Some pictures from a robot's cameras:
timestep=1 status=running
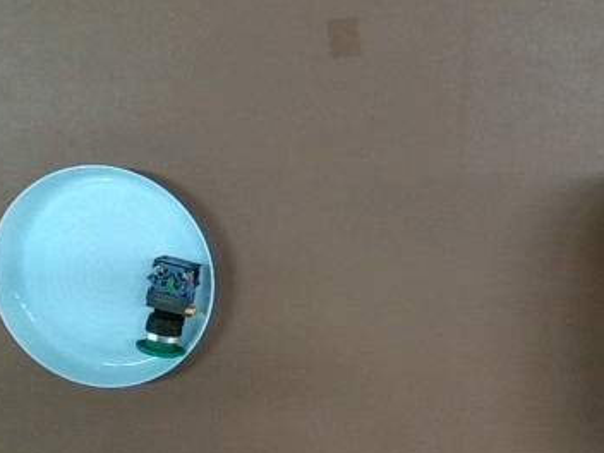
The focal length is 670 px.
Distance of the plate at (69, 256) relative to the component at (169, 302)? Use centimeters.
10.7
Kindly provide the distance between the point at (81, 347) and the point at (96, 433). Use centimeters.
8.0
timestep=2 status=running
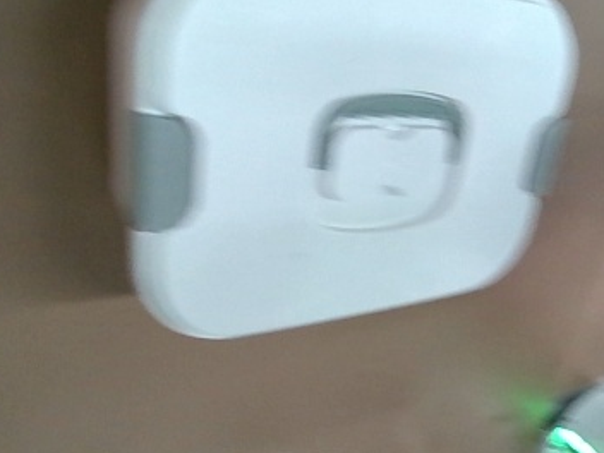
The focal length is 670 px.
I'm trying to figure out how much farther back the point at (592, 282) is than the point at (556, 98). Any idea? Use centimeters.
42.1
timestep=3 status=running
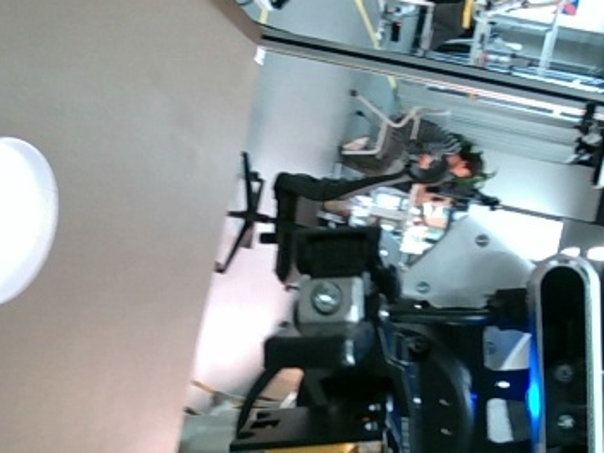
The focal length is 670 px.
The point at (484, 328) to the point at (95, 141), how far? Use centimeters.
76.4
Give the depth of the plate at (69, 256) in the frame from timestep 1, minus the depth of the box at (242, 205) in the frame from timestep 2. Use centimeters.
17.5
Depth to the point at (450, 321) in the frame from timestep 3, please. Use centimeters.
28.8
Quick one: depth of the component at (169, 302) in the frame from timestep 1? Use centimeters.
53.7
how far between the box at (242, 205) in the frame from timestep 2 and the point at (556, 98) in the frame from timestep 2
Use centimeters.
27.4
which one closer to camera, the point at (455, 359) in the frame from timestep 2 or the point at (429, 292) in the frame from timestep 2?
point at (429, 292) in the frame from timestep 2
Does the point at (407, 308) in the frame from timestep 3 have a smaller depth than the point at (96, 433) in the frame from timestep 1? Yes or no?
Yes.
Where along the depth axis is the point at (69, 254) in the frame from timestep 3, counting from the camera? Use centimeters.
93.9
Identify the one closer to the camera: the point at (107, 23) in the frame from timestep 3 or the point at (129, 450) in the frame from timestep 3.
point at (107, 23) in the frame from timestep 3
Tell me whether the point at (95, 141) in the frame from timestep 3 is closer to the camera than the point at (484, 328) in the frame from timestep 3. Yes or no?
No.
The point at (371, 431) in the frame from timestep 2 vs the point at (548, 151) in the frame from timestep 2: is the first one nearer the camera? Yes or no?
No.
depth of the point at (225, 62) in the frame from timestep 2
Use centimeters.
36.8
